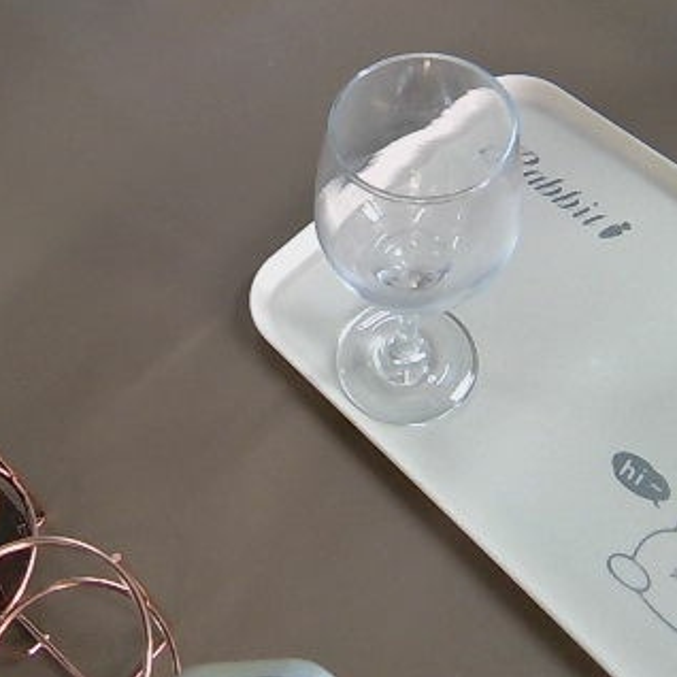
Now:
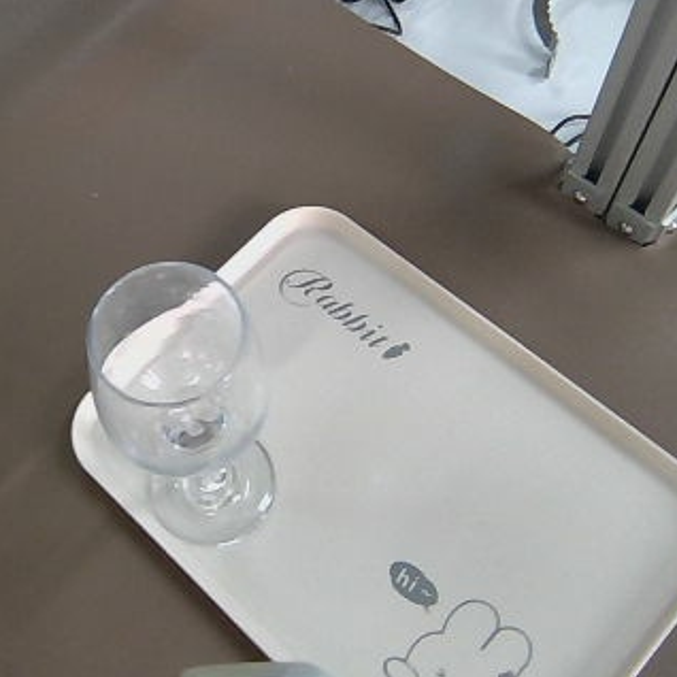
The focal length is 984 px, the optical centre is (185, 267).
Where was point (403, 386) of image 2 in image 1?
[624, 267]
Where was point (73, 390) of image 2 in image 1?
[247, 262]
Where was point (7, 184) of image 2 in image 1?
[175, 51]
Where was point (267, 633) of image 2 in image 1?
[471, 518]
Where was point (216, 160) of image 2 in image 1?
[404, 30]
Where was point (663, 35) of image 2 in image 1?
out of view
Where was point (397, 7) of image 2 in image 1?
out of view
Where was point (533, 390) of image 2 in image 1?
out of view
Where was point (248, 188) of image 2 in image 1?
hidden
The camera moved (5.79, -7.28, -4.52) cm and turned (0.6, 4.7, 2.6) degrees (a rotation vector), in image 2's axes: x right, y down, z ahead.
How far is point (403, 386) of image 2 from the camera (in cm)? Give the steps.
Same point in image 1: (624, 267)
Lens distortion: small
Without the rotation = (624, 267) rotated by (-0.6, -4.7, -2.6) degrees = (530, 260)
Parallax in x = 530 - 403 = 127 px
Pixels from centre = 530 - 185 = 345 px
Depth = (focal length * move right - pixels from centre * move ahead) / parallax = (984 * 5.79 - 345 * (-4.52)) / 127 = (5697.36 - (-1559.4)) / 127 = 7256.76 / 127 = 57.1 cm
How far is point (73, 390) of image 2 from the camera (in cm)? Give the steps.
Same point in image 1: (247, 262)
Lens distortion: small
Without the rotation = (247, 262) rotated by (-0.6, -4.7, -2.6) degrees = (166, 271)
Parallax in y = 271 - 390 = -119 px
Pixels from centre = 271 - 267 = 4 px
Depth = (focal length * move down - pixels from centre * move ahead) / parallax = (984 * (-7.28) - 4 * (-4.52)) / (-119) = (-7163.52 - (-18.08)) / (-119) = -7145.44 / (-119) = 60.0 cm
